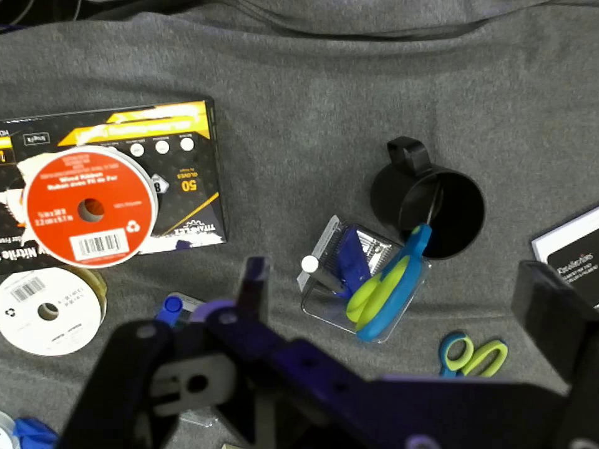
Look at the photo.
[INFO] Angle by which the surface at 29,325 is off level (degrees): 2
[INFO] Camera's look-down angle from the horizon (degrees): 73
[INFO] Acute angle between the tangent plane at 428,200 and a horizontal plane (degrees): 23
